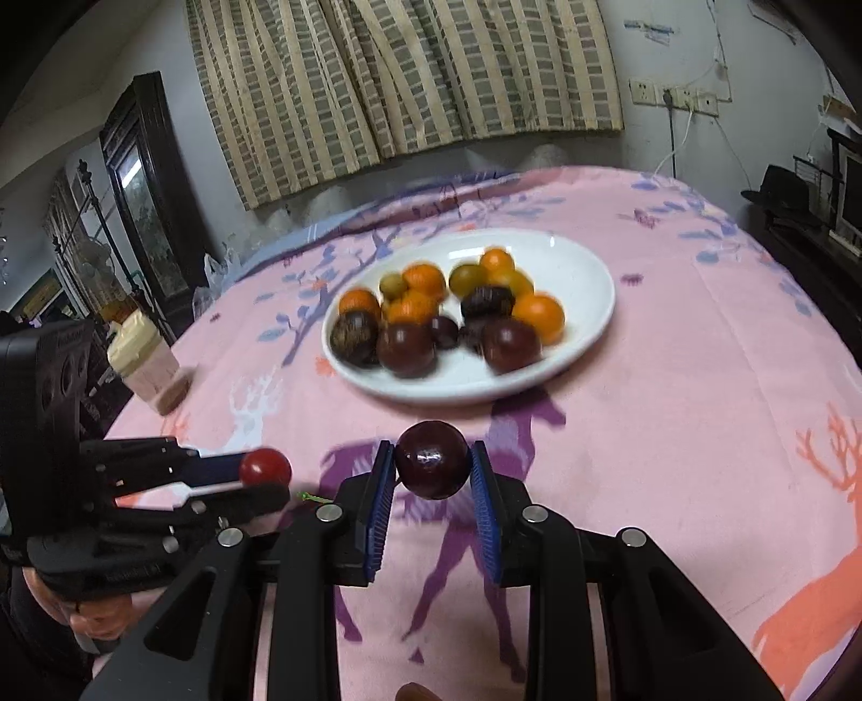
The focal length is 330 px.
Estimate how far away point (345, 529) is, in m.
0.075
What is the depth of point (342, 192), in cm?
110.3
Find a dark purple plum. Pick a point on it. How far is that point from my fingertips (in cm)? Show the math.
Where the fingertips would meet: pixel (435, 459), depth ~ 12.9 cm
Dark purple plum: pixel (432, 460), depth ~ 11.2 cm
Ahead = object depth - fingertip depth = 11.2 - 12.9 = -1.7 cm
Right of the fingertips ~ -0.1 cm
Down from the fingertips ~ -0.4 cm
Distance = sqrt(ahead**2 + right**2 + down**2) = sqrt((-1.7)**2 + (-0.1)**2 + (-0.4)**2) = 1.7 cm
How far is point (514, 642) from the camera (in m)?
0.109
